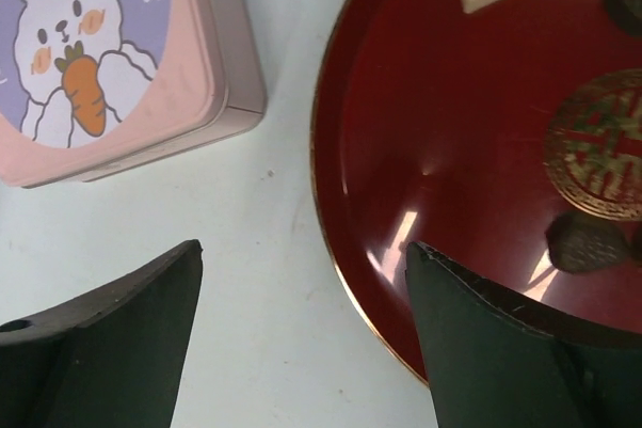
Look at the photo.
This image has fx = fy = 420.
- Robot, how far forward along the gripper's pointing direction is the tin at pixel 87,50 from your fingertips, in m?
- 0.133 metres
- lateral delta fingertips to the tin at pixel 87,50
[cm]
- left: 12.2 centimetres
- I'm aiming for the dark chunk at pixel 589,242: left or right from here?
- right
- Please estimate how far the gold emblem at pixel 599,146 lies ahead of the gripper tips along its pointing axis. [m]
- 0.062 metres
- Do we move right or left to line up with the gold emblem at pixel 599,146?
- right
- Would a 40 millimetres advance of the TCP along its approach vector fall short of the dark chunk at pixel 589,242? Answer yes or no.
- no
